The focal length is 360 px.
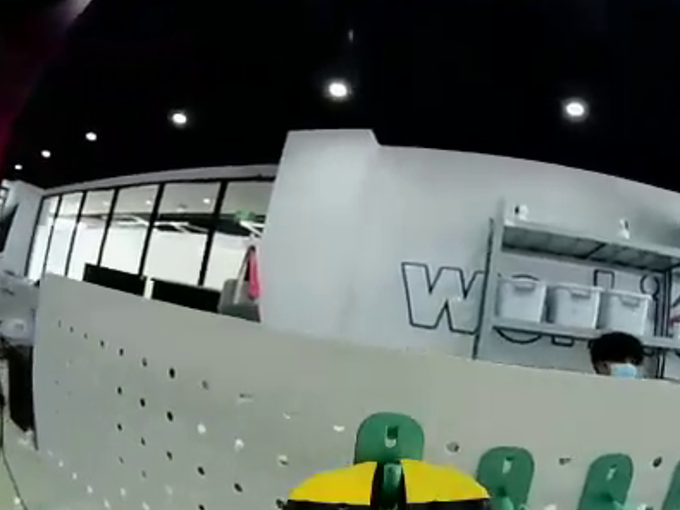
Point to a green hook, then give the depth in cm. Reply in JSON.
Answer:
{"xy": [388, 440], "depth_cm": 11.9}

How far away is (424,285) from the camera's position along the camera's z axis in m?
2.52

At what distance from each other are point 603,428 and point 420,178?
2.73 m

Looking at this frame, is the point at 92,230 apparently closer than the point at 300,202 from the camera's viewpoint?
No

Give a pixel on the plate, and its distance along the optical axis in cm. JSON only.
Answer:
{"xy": [178, 419], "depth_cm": 17.7}

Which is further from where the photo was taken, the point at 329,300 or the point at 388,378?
the point at 329,300

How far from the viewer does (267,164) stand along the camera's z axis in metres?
3.82

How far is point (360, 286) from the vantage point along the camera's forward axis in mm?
2636

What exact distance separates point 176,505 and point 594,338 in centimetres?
211.4

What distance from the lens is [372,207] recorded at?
2752 mm

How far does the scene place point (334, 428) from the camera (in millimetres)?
149

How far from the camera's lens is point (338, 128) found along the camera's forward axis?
9.582 ft

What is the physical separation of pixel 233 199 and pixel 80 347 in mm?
3785

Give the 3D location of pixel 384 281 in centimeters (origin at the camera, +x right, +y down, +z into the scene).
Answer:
(32.1, 19.2, 260.0)

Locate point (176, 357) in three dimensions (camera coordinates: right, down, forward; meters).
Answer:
(-0.094, 0.055, 0.185)

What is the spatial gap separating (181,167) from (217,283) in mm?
1764

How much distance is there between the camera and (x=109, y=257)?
4340 mm

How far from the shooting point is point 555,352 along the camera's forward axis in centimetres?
208.0
